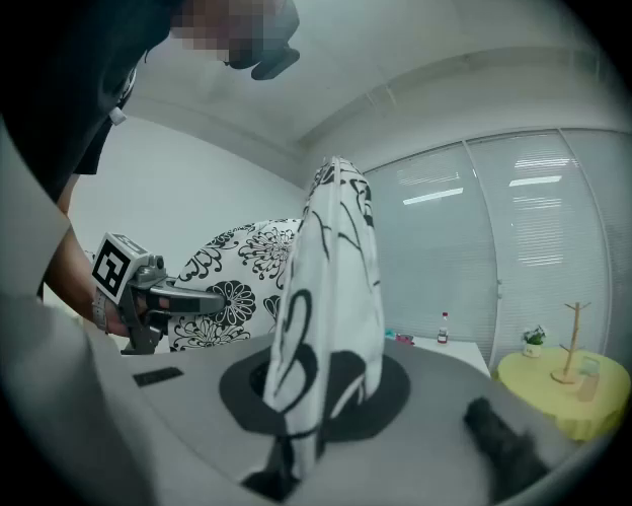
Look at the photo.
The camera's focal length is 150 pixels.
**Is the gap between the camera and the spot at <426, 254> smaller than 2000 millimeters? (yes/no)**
Yes

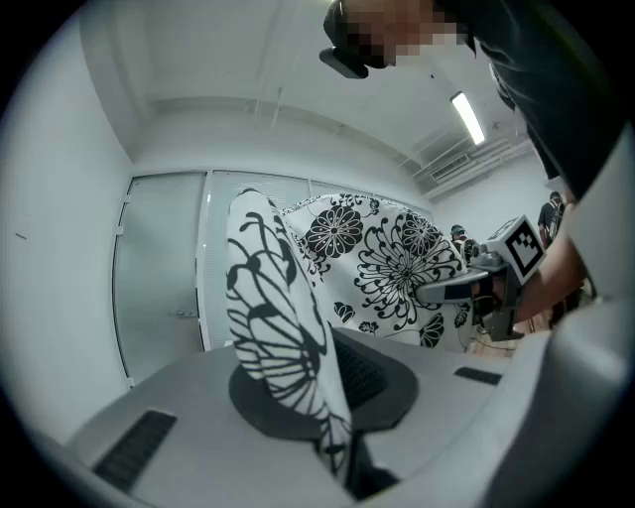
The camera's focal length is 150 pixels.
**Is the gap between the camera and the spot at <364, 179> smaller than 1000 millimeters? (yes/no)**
No

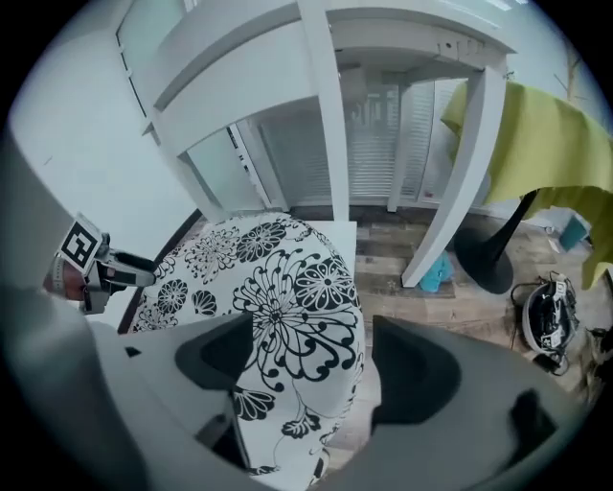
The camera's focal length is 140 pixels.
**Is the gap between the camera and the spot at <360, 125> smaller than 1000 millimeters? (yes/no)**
Yes

